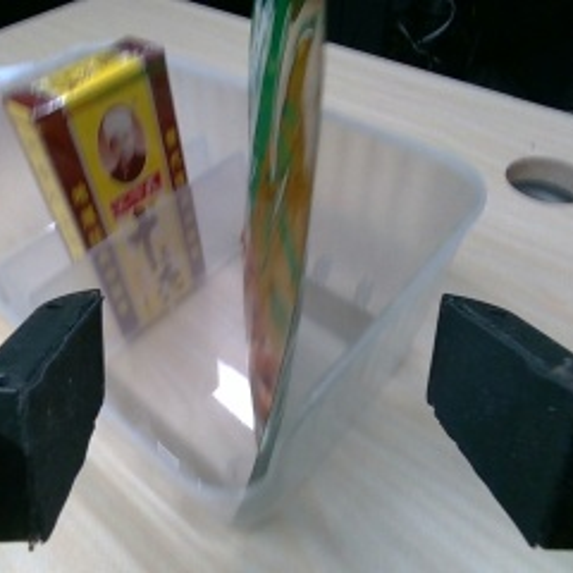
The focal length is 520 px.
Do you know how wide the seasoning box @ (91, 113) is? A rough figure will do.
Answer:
6 centimeters
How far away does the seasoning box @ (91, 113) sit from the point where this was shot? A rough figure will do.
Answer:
18 centimeters
